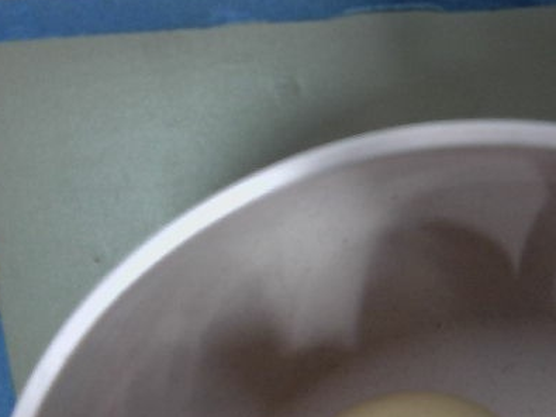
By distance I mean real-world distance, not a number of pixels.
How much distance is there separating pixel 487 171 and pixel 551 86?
0.033 meters

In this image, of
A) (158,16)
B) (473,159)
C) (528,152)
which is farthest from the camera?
(158,16)

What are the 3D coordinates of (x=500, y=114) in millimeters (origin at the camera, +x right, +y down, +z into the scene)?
(53, -23, 153)

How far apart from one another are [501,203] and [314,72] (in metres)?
0.053

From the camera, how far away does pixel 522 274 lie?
15.0cm

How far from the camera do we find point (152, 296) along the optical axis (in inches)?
4.93

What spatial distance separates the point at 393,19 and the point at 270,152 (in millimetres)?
42

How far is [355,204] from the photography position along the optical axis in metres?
0.143

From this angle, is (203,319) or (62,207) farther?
(62,207)

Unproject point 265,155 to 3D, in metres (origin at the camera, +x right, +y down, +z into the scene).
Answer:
(-0.003, -0.013, 0.159)

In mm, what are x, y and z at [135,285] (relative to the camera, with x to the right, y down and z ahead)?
(-23, 13, 110)

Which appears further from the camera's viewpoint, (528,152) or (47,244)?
(47,244)

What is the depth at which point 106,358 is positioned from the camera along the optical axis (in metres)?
0.113

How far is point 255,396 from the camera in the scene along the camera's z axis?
158 mm

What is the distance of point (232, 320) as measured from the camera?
0.148 metres

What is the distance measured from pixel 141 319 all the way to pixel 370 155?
5.9 cm

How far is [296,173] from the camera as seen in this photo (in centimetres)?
8.8

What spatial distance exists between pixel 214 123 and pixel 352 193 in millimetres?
39

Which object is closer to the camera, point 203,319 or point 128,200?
point 203,319

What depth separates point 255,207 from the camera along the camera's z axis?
0.452 feet

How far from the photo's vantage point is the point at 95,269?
0.168 meters

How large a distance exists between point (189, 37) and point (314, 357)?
81mm

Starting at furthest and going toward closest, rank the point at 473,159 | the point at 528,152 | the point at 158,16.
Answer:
the point at 158,16 > the point at 473,159 > the point at 528,152
